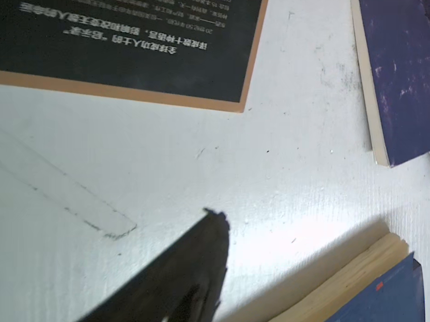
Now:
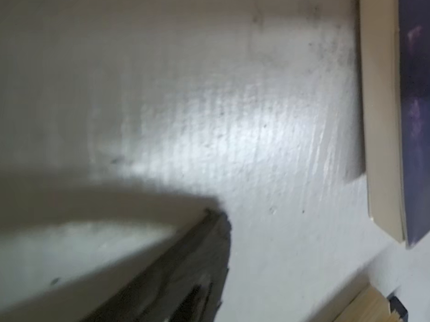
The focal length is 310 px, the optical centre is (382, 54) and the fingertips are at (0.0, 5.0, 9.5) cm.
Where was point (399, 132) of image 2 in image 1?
[377, 110]
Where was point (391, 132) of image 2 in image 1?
[375, 111]
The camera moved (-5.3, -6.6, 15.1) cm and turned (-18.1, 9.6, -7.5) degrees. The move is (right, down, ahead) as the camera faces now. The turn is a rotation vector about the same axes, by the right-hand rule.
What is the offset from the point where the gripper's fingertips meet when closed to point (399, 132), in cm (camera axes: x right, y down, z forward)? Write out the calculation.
Same point in image 1: (377, 110)
Lens distortion: small
Without the rotation = (377, 110) rotated by (18.1, -9.6, 7.5) degrees = (323, 7)
Disparity in y = 7 - 132 = -125 px
Pixels from centre = 7 - 54 = -47 px
Depth = (focal length × move down - pixels from centre × move ahead) / disparity = (310 × (-6.6) - (-47) × 15.1) / (-125) = (-2046 - (-709.7)) / (-125) = -1336.3 / (-125) = 10.7 cm
Right of the camera ≈ 0.6 cm
Down from the camera ≈ 2.5 cm
From the fingertips = (right, down, depth) - fingertips = (0.6, 2.5, 10.7) - (0.0, 5.0, 9.5) = (0.6, -2.5, 1.2) cm
Between the fingers? no
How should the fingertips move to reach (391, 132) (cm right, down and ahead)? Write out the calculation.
Same point in image 1: (375, 111)
Lens distortion: small
Without the rotation = (375, 111) rotated by (18.1, -9.6, 7.5) degrees = (321, 7)
Disparity in y = 7 - 132 = -125 px
Pixels from centre = 7 - 54 = -47 px
Depth = (focal length × move down - pixels from centre × move ahead) / disparity = (310 × (-6.6) - (-47) × 15.1) / (-125) = (-2046 - (-709.7)) / (-125) = -1336.3 / (-125) = 10.7 cm
Right of the camera ≈ 0.3 cm
Down from the camera ≈ 2.5 cm
From the fingertips = (right, down, depth) - fingertips = (0.3, 2.5, 10.7) - (0.0, 5.0, 9.5) = (0.3, -2.5, 1.2) cm
Between the fingers? no
